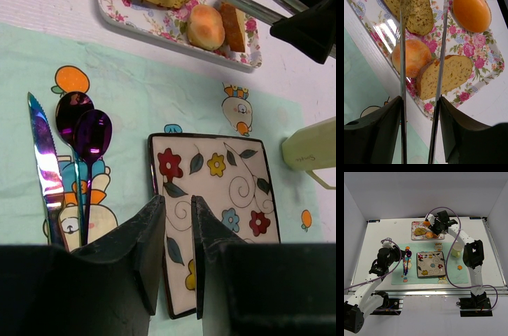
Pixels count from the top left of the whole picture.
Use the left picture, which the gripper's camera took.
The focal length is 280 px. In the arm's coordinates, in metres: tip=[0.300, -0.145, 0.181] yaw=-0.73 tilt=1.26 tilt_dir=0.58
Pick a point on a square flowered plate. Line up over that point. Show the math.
Square flowered plate: pixel (214, 182)
Spot straight below the gripper: (83, 223)
Offset right in the picture ≈ 0.169 m
Offset up in the picture ≈ 0.064 m
Picture right, in the arm's axes = (cos(yaw), sin(yaw)) = (cos(-0.73), sin(-0.73)) = (0.745, -0.667)
Picture up, in the arm's axes = (-sin(yaw), cos(yaw)) = (0.667, 0.745)
Move = offset right × picture right + offset up × picture up = 0.169 × (0.745, -0.667) + 0.064 × (0.667, 0.745) = (0.169, -0.065) m
Goal = tip + move = (0.300, -0.145) + (0.169, -0.065) = (0.469, -0.210) m
Distance to move = √(0.169² + (-0.065)²) = 0.181 m
Lined up already (within 0.02 m)? 0.181 ≥ 0.02, so no
